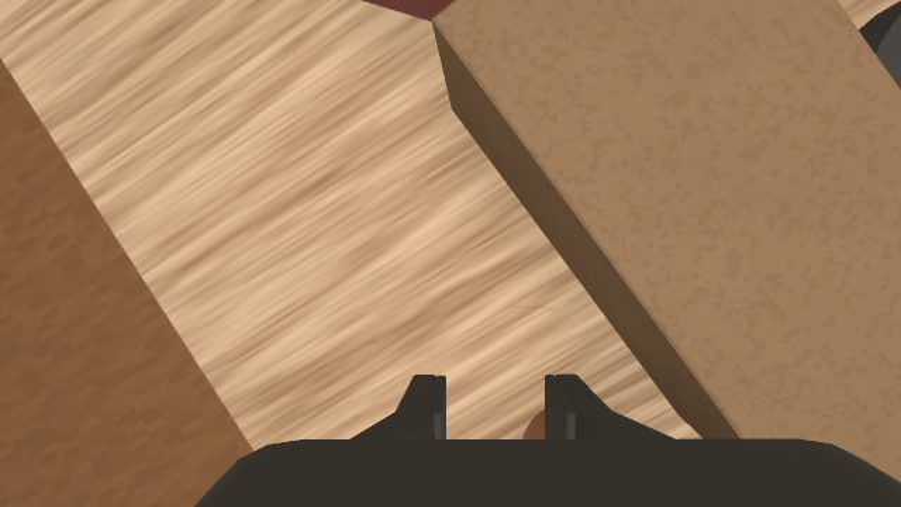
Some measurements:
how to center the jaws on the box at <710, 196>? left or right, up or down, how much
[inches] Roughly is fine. Right 2 in, up 2 in
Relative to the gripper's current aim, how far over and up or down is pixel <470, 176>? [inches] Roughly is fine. Left 0 in, up 3 in
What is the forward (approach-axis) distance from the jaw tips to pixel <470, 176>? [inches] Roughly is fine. 4 in
